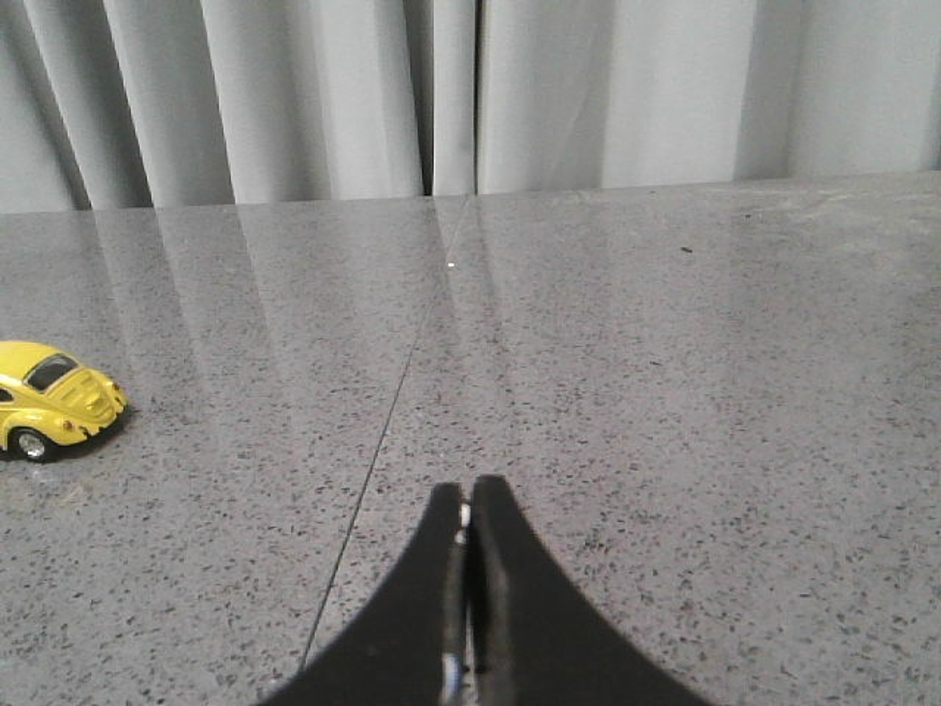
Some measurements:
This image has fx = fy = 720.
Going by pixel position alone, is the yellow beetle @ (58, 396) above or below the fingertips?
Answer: Above.
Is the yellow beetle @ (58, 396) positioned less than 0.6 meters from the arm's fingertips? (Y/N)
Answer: Y.
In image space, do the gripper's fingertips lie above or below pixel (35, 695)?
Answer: Above.
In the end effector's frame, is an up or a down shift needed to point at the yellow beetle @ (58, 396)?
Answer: Down.
